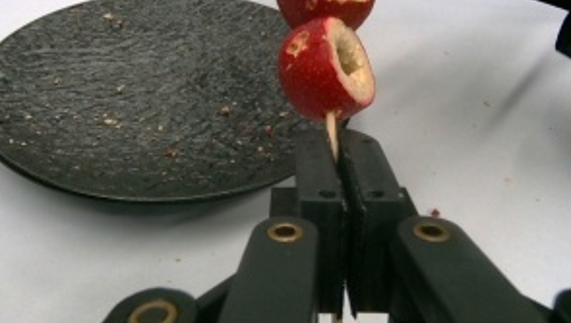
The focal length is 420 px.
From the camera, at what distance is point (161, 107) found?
0.24 m

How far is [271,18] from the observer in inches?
12.20

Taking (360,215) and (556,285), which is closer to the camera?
(360,215)

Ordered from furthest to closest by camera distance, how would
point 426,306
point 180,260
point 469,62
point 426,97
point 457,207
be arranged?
point 469,62, point 426,97, point 457,207, point 180,260, point 426,306

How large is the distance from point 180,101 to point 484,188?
0.18 m

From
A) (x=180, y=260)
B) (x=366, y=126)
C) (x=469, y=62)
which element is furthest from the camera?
(x=469, y=62)

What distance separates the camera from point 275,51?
0.950ft

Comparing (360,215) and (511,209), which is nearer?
(360,215)

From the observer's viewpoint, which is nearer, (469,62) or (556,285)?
(556,285)

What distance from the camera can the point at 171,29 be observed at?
294mm

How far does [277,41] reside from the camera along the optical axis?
0.29 meters

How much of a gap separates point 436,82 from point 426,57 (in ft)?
0.12

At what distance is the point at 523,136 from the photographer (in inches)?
10.65

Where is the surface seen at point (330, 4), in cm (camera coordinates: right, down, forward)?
(1.3, -4.4, 11.7)

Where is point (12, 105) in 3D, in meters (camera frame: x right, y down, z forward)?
(-0.138, -0.028, 0.211)

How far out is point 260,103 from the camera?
0.25m

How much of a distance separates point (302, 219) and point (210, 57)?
0.731 ft

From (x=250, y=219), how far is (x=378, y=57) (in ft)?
0.62

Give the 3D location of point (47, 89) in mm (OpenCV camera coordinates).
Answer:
(-131, -39, 230)

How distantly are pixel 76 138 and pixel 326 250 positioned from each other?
0.563 ft

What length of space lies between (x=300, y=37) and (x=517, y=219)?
0.559ft

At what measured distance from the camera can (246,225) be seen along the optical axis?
7.87 inches

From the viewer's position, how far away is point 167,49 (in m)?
0.28
